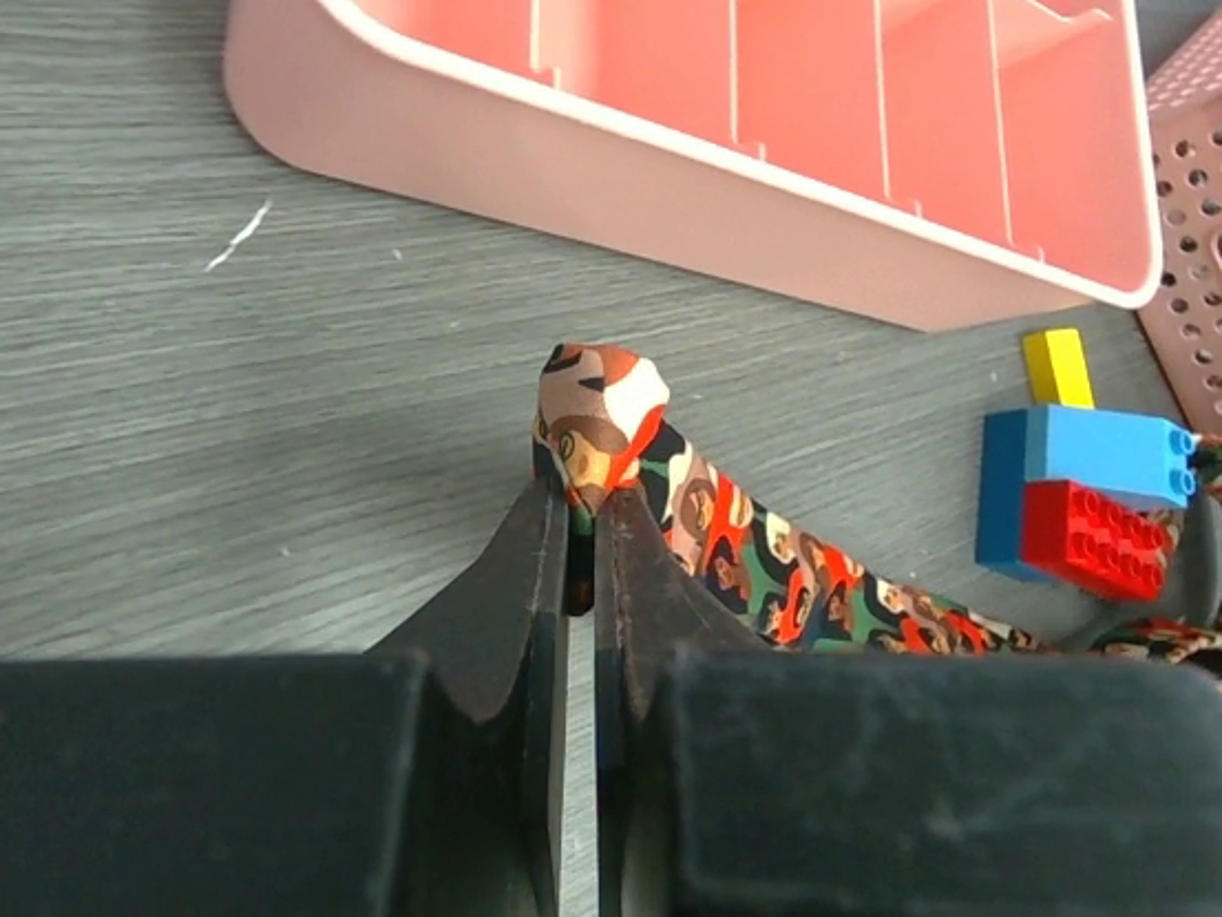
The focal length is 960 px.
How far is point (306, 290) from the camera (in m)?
0.249
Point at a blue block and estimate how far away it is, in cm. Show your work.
Pixel: (1110, 451)
Edges: (1025, 446), (1188, 468)
Apparent size = sqrt((1188 - 1025)^2 + (468 - 446)^2) = 164 px
Physical size ≈ 6.0 cm
Depth = focal length * physical size / apparent size = 960 * 6.0 / 164 = 35.1 cm
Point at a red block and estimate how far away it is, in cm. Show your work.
Pixel: (1090, 540)
Edges: (1073, 582), (1110, 499)
Apparent size = sqrt((1110 - 1073)^2 + (582 - 499)^2) = 91 px
Physical size ≈ 3.5 cm
Depth = focal length * physical size / apparent size = 960 * 3.5 / 91 = 36.9 cm
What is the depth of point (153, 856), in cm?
3.0
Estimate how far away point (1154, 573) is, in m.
0.373
